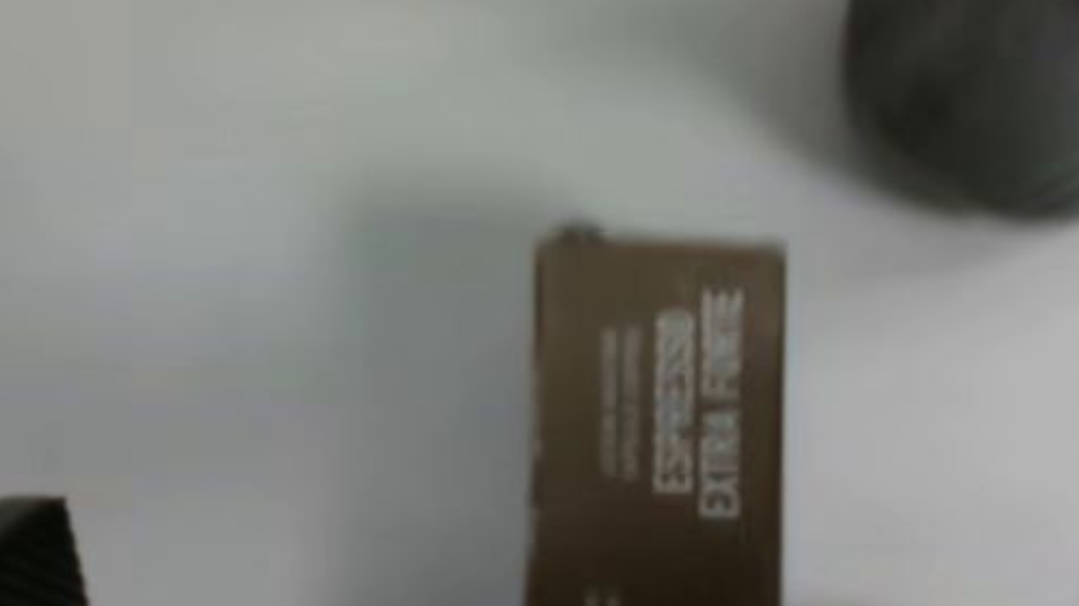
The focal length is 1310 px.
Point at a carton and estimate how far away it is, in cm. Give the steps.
Location: (656, 479)
Opposite edges: (532, 491), (778, 493)
Apparent size = √((778 − 532)² + (493 − 491)²) = 246 px
Physical size ≈ 2.8 cm
Distance = focal length × physical size ÷ apparent size = 1310 × 2.8 ÷ 246 = 14.9 cm
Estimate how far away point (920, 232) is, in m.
0.215
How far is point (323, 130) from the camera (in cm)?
22.1
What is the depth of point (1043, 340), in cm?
21.3
